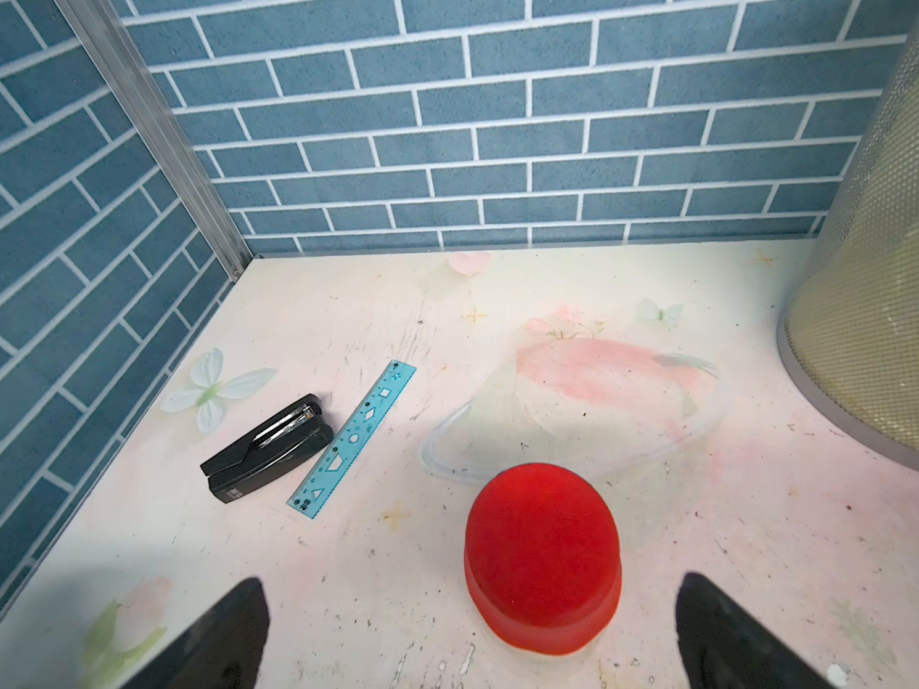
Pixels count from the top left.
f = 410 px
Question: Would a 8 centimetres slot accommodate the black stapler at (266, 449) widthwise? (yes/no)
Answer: yes

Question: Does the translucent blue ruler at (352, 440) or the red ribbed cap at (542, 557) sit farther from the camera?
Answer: translucent blue ruler

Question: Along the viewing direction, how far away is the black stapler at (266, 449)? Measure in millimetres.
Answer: 345

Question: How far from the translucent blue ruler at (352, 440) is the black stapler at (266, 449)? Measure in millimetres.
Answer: 69

